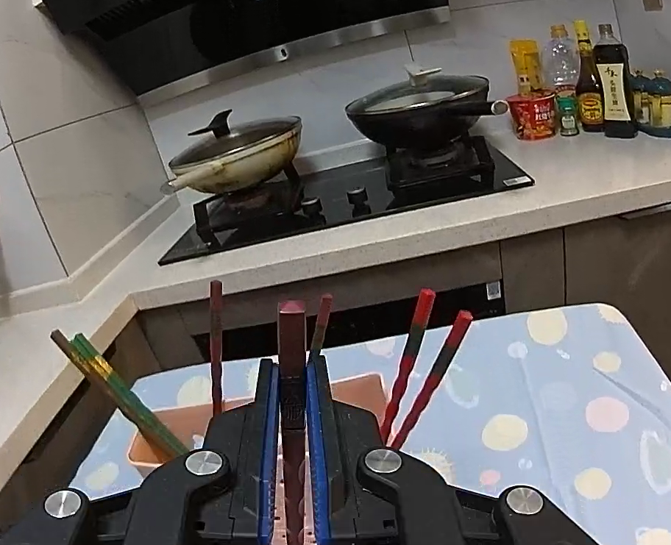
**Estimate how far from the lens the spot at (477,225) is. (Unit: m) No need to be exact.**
Maybe 0.70 m.

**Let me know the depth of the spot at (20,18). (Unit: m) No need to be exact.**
Close to 0.70 m.

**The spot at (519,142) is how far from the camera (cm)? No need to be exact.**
I'd estimate 103 cm.

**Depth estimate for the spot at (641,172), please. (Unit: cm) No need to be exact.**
69 cm.

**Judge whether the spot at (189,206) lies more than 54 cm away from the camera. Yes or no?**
yes

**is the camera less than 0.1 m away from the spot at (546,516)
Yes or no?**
yes

